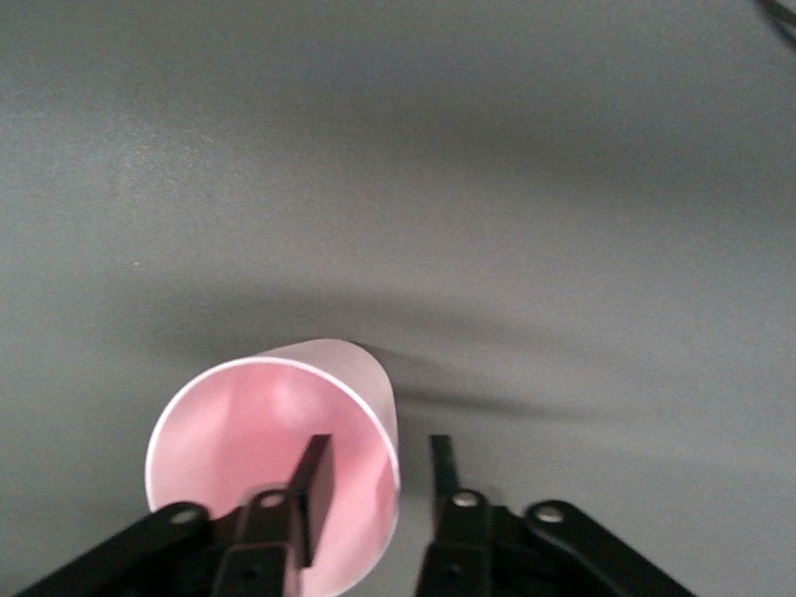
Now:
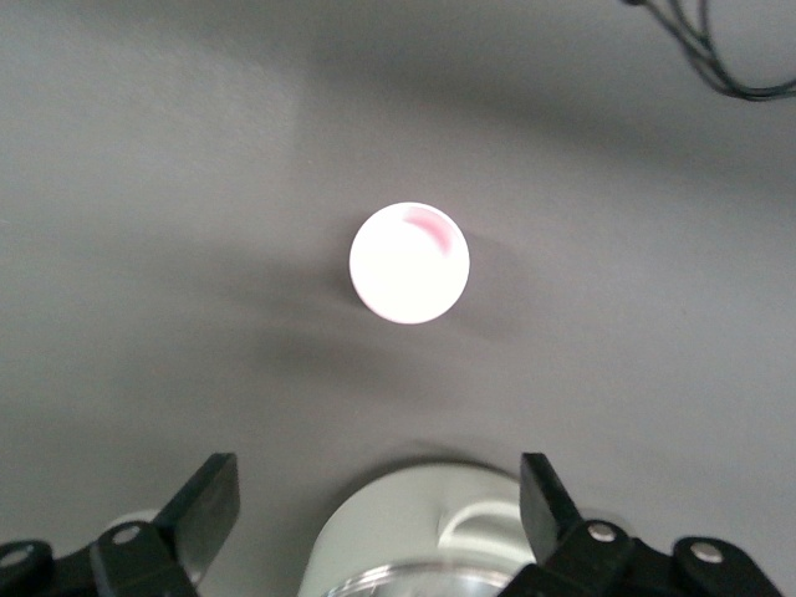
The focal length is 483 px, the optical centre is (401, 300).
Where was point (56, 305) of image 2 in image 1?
out of view
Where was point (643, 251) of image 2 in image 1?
[738, 368]
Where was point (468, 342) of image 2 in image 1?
hidden
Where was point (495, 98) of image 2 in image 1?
[446, 128]
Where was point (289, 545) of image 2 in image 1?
out of view
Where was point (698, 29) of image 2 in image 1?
out of view
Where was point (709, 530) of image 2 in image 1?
out of view
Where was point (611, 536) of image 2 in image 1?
on the gripper
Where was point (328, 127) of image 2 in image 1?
[165, 202]
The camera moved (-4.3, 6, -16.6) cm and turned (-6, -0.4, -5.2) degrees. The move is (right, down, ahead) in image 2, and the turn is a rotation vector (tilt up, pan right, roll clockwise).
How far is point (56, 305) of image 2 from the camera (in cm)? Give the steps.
Match in image 1: out of view, so can't triangulate
Depth ≈ 42.4 cm
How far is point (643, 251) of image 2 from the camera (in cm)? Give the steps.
Match in image 1: (738, 368)
Lens distortion: small
Without the rotation = (738, 368) rotated by (6, 0.4, 5.2) degrees = (734, 347)
Disparity in y = 347 − 251 = 96 px
Pixels from centre = 347 − 300 = 47 px
Depth = (focal length × move down − pixels from centre × move ahead) ÷ disparity = (483 × 6 − 47 × (-16.6)) ÷ 96 = (2898 − (-780.2)) ÷ 96 = 3678.2 ÷ 96 = 38.3 cm
